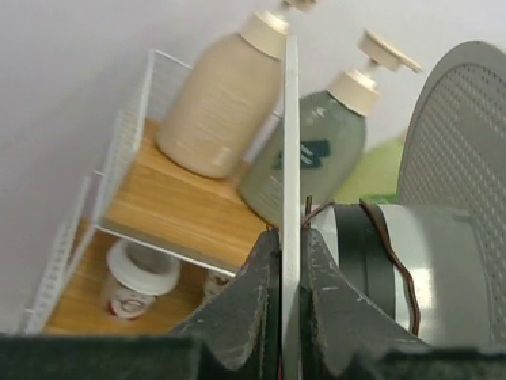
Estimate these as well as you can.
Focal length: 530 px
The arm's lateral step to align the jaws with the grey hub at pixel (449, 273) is 4.9 cm to the right.
